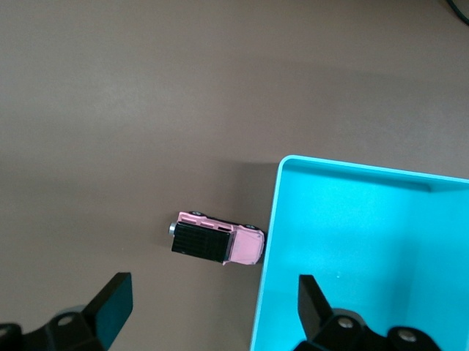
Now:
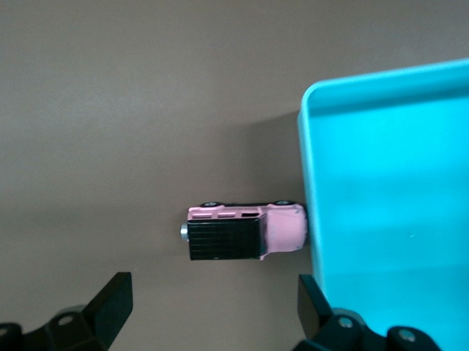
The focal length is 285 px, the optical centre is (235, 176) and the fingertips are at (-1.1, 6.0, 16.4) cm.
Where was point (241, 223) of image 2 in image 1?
[216, 234]
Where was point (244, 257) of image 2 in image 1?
[211, 259]
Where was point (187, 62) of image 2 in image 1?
[209, 105]
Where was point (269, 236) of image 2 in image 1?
[233, 248]
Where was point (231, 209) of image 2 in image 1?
[211, 221]
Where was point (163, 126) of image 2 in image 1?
[177, 145]
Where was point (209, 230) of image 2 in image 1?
[191, 232]
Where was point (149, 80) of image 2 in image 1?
[177, 109]
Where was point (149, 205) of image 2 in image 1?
[149, 201]
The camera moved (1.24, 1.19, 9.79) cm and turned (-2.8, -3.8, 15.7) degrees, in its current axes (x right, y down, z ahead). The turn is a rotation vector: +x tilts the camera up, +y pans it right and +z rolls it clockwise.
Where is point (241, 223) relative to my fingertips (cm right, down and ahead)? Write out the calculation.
Match in image 1: (216, 234)
Lens distortion: small
Without the rotation = (216, 234) rotated by (2.8, 3.8, -15.7) degrees = (249, 220)
Disparity in x = 249 - 241 = 8 px, too small to triangulate
Depth by eye ≈ 27.1 cm
Right of the camera = (x - centre x) · depth / focal length = (241 - 235) · 27.1 / 285 = 0.6 cm
Down from the camera = (y - centre y) · depth / focal length = (223 - 176) · 27.1 / 285 = 4.5 cm
From the fingertips = (right, down, depth) - fingertips = (0.6, 4.5, 27.1) - (-1.1, 6.0, 16.4) = (1.7, -1.5, 10.7) cm
Between the fingers? no
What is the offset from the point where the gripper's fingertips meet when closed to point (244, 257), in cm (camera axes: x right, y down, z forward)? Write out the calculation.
Match in image 1: (211, 259)
Lens distortion: small
Without the rotation = (211, 259) rotated by (2.8, 3.8, -15.7) degrees = (251, 245)
Disparity in y = 245 - 257 = -12 px
Pixels from centre = 245 - 176 = 69 px
Depth = (focal length · move down - pixels from centre · move ahead) / disparity = (285 · 1.19 - 69 · 9.79) / (-12) = (339.15 - 675.51) / (-12) = -336.36 / (-12) = 28.0 cm
Right of the camera = (x - centre x) · depth / focal length = (244 - 235) · 28.0 / 285 = 0.9 cm
Down from the camera = (y - centre y) · depth / focal length = (257 - 176) · 28.0 / 285 = 8.0 cm
From the fingertips = (right, down, depth) - fingertips = (0.9, 8.0, 28.0) - (-1.1, 6.0, 16.4) = (2.0, 2.0, 11.6) cm
Between the fingers? no
